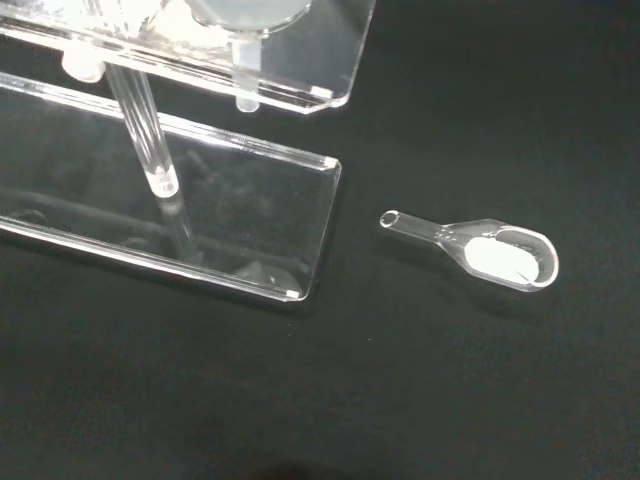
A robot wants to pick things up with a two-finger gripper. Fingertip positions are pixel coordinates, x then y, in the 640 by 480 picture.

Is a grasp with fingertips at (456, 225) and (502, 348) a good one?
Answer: No

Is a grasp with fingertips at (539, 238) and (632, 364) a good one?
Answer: No

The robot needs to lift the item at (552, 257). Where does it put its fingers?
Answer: [[480, 300], [501, 200]]

